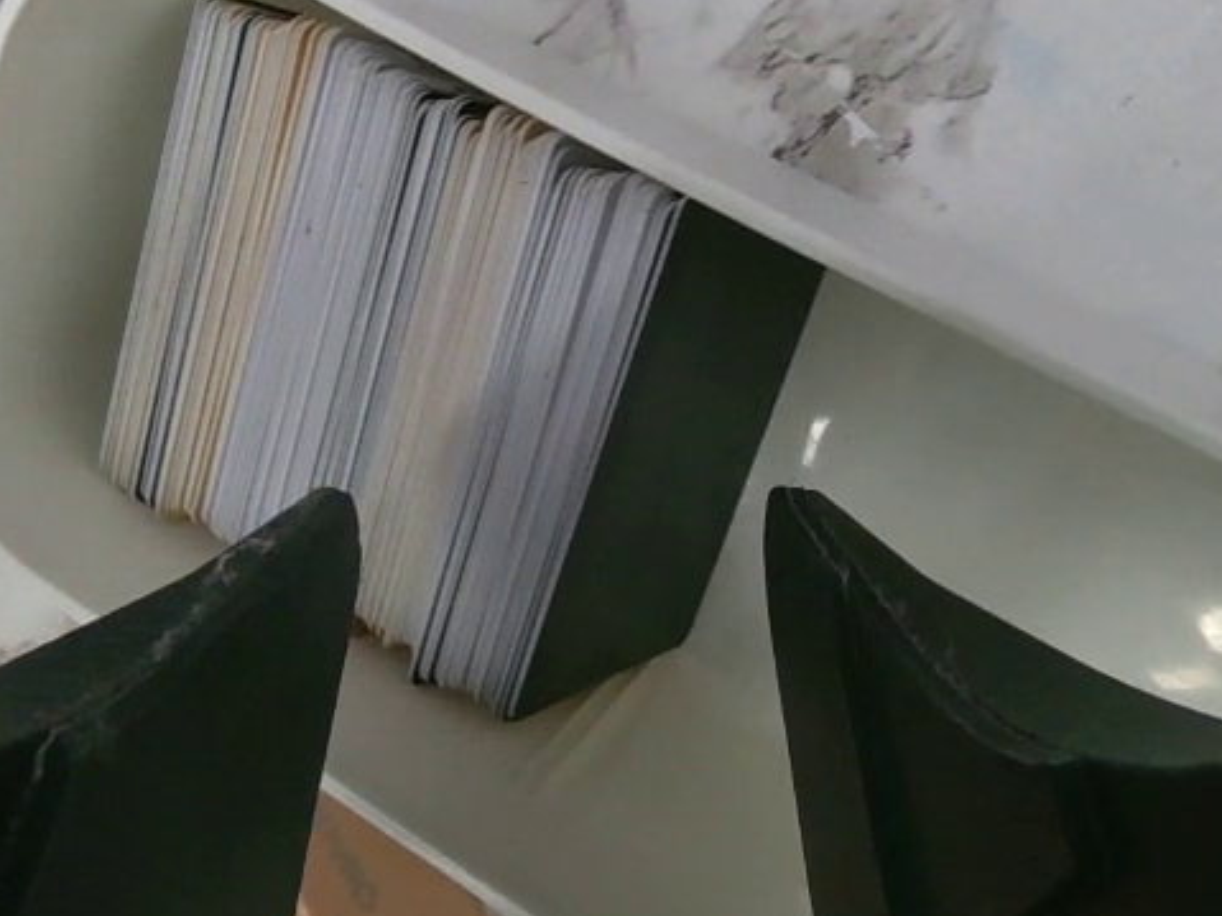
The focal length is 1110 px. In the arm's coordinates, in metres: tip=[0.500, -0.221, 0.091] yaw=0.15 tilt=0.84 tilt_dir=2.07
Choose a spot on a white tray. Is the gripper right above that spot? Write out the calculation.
White tray: pixel (1200, 539)
Where the gripper would land: (611, 491)
Offset right in the picture ~ 0.085 m
Offset up in the picture ~ -0.012 m
Picture right, in the arm's axes = (cos(yaw), sin(yaw)) = (cos(0.15), sin(0.15)) = (0.989, 0.149)
Picture up, in the arm's axes = (-sin(yaw), cos(yaw)) = (-0.149, 0.989)
Move = offset right * picture right + offset up * picture up = 0.085 * (0.989, 0.149) + (-0.012) * (-0.149, 0.989) = (0.086, 0.001) m
Goal = tip + move = (0.500, -0.221) + (0.086, 0.001) = (0.586, -0.220) m
Length of the move = sqrt(0.086**2 + 0.001**2) = 0.086 m
Lined up (within 0.02 m)? 0.086 >= 0.02, so no
